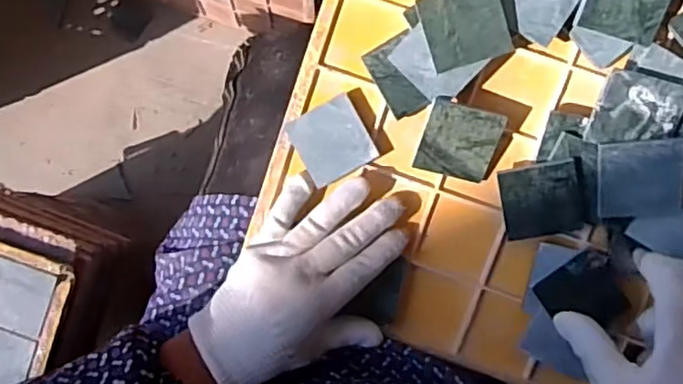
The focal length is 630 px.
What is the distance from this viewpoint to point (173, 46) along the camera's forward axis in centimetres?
94.0

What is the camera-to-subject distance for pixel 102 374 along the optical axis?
379 millimetres

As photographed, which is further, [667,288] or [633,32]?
[633,32]

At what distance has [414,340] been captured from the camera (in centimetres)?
44.6

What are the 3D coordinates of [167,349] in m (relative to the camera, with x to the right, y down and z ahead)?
(-0.111, 0.101, 0.399)

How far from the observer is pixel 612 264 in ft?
1.363

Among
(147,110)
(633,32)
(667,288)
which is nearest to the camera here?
(667,288)

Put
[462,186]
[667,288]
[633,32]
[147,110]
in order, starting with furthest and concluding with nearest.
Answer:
[147,110], [462,186], [633,32], [667,288]

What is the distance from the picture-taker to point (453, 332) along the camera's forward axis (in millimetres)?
444

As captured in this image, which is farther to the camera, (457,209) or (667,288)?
(457,209)

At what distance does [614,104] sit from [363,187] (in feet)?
0.541

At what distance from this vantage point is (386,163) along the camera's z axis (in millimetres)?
441

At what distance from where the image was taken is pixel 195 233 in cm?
47.5

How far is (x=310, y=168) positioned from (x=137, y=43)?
629 millimetres

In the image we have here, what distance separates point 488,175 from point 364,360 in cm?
15.9

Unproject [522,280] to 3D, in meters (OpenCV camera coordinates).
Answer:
(0.124, 0.060, 0.429)

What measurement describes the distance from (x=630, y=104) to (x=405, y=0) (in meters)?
0.157

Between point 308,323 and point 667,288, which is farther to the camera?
point 308,323

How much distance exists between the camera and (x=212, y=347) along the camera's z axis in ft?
1.295

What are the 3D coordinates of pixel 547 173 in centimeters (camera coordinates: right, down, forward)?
(13.3, -1.2, 40.5)

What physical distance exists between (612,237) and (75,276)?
1.286 feet

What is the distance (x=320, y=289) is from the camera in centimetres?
40.0

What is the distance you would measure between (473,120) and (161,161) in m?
0.646
